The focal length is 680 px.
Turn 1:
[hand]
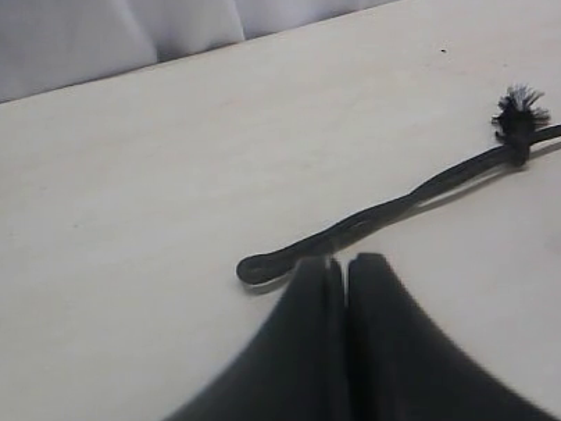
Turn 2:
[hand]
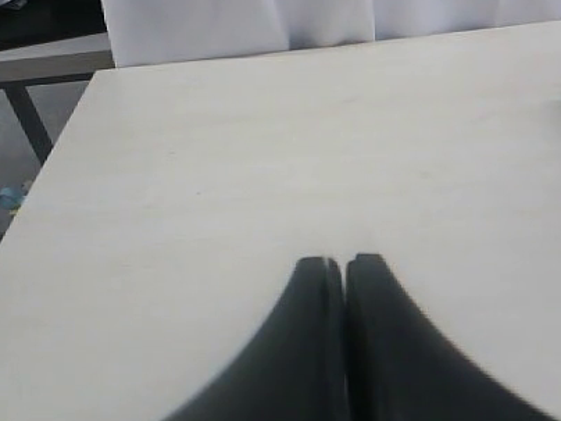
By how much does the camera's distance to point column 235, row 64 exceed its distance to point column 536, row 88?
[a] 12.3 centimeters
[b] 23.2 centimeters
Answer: a
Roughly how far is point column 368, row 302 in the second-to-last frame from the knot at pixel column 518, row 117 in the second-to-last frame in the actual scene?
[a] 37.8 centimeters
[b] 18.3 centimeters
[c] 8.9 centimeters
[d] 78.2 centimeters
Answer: a
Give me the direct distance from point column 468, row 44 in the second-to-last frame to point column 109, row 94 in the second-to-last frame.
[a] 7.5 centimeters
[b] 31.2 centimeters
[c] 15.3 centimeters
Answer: b
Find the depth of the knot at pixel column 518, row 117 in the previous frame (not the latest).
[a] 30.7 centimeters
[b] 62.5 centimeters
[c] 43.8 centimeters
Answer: c
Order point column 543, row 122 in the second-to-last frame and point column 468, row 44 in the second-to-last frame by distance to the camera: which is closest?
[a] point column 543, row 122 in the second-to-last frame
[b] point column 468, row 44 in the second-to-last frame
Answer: a
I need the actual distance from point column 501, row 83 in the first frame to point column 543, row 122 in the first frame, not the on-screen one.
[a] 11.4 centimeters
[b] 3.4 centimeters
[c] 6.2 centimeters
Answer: c
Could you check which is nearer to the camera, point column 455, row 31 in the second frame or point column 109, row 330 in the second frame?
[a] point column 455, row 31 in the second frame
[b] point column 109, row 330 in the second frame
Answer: b
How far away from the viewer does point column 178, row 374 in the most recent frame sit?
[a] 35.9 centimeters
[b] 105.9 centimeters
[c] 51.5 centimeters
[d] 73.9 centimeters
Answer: a
